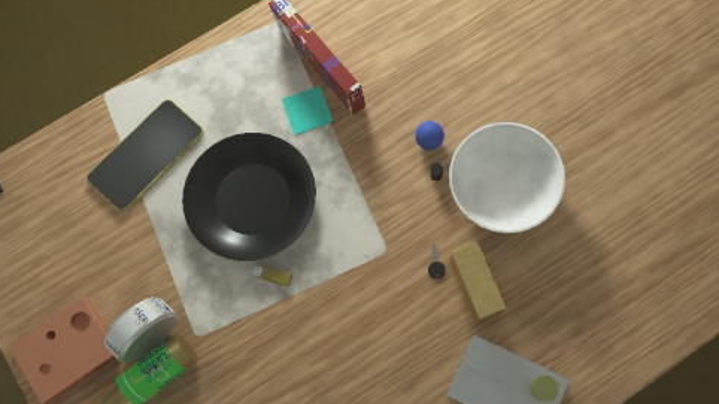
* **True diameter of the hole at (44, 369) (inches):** 0.6 inches
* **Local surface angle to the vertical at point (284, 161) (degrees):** 63 degrees
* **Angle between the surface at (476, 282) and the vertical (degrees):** 89 degrees
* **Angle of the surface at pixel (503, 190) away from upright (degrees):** 90 degrees
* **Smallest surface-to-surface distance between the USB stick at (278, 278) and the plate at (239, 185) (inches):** 0.6 inches
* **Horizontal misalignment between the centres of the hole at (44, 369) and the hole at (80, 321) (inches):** 2.8 inches
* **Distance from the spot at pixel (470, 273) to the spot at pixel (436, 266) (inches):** 3.2 inches
